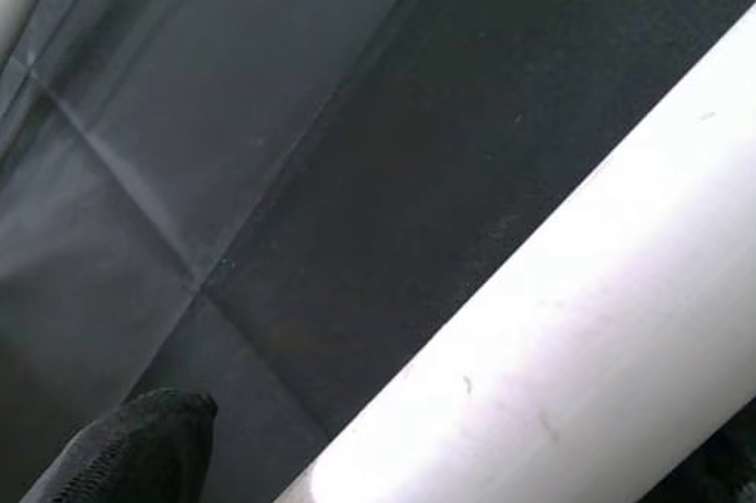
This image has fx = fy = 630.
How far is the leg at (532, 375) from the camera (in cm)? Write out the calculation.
True span ≈ 3.1 cm
Endpoints: (463, 308), (650, 489)
Span in the image = √((650 − 463)² + (489 − 308)²) = 260 px
Distance from the camera = focal length × true span ÷ span in the image = 630 × 3.1 ÷ 260 = 7.5 cm
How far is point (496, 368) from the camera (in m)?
0.072
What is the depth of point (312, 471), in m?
0.083
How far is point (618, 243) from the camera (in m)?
0.069
